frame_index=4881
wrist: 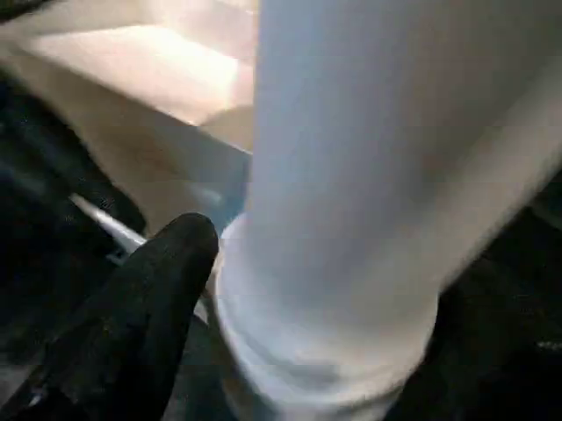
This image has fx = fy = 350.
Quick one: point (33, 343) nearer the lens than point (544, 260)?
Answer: Yes.
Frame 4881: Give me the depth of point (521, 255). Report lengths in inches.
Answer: Point (521, 255) has a depth from the camera of 7.5in.
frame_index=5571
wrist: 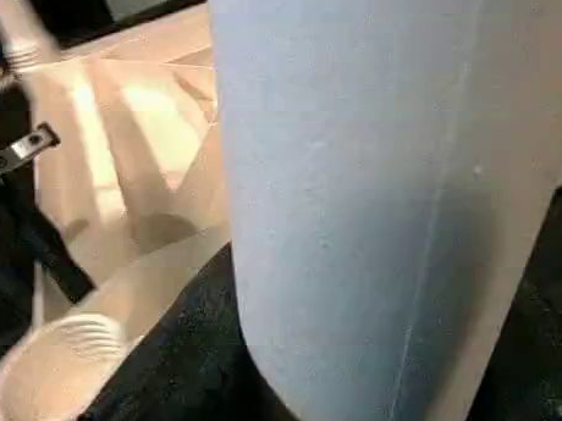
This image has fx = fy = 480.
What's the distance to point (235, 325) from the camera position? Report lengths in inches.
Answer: Point (235, 325) has a depth from the camera of 3.1in.
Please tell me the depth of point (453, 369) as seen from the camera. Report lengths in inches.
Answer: From the viewpoint of this photo, point (453, 369) is 2.7in away.
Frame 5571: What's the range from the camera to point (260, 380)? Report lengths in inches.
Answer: The distance from the camera to point (260, 380) is 3.0in.
